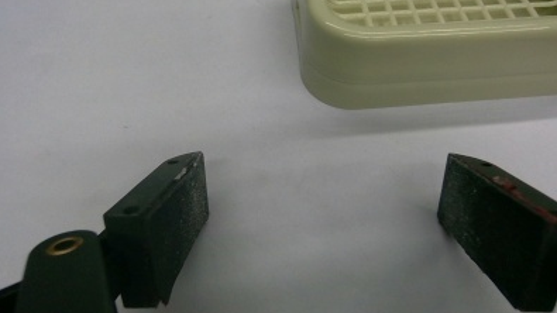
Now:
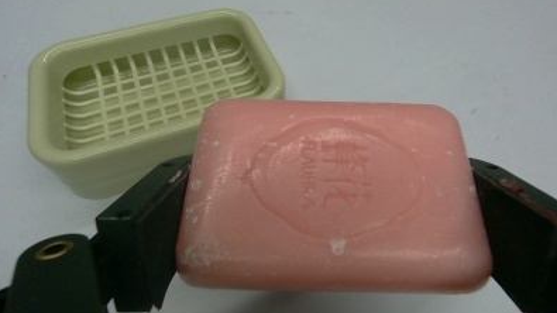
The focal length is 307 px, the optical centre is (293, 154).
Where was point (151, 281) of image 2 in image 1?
on the gripper
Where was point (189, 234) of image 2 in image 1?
moved
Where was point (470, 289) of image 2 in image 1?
moved
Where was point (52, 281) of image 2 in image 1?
on the gripper
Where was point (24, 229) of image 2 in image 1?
[257, 120]
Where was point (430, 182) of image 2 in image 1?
out of view
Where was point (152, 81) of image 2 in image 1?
out of view
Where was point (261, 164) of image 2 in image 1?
out of view
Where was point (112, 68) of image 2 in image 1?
out of view
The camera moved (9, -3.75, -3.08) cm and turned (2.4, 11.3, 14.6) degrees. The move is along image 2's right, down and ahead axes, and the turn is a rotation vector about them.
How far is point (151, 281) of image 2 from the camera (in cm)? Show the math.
Match in image 1: it moves with the camera, so can't triangulate
Depth by eye ~ 6.5 cm
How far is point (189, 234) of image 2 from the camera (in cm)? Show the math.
Match in image 1: it moved, so can't triangulate
Depth by eye ~ 7.1 cm
